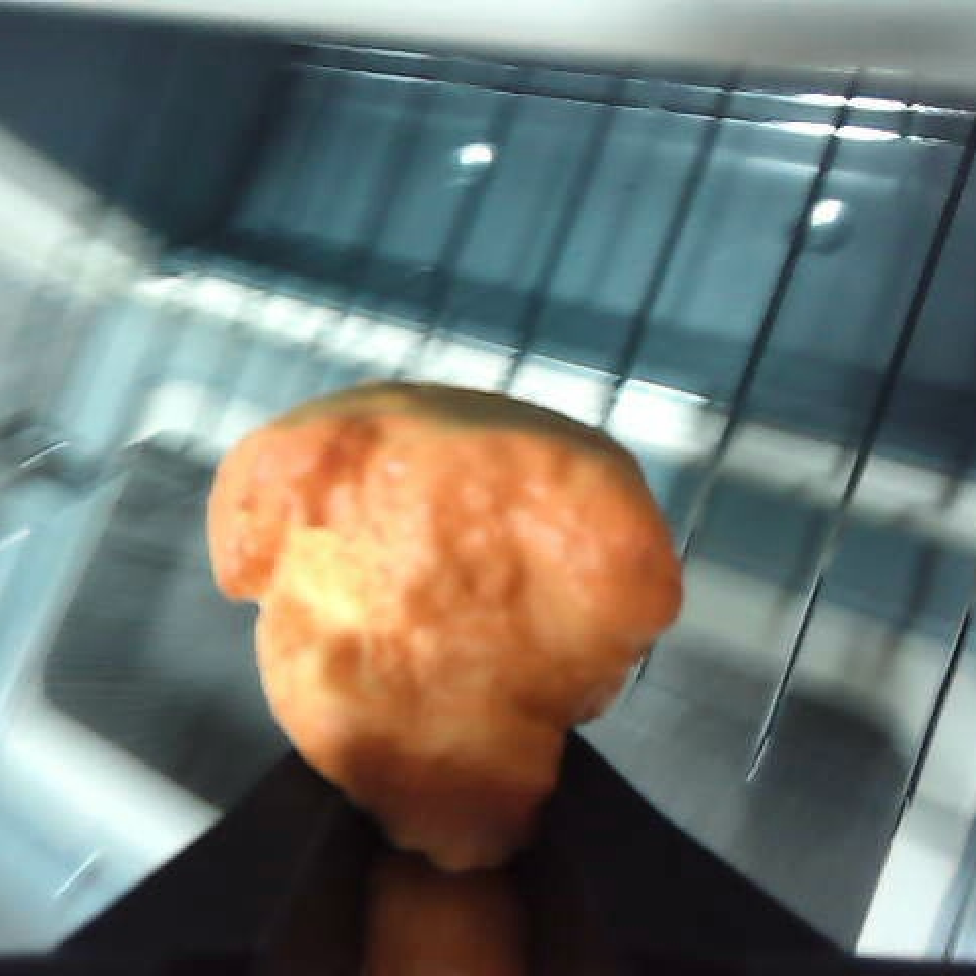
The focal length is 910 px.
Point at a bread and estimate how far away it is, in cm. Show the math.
Position in the image: (454, 558)
Opposite edges: (226, 457), (601, 707)
Size in the image = sqrt((601 - 226)^2 + (707 - 457)^2) = 451 px
Real size ≈ 4.4 cm
Distance = focal length * real size / size in the image = 910 * 4.4 / 451 = 8.9 cm
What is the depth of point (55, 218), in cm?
25.3
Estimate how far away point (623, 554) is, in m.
0.082
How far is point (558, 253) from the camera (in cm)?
25.2
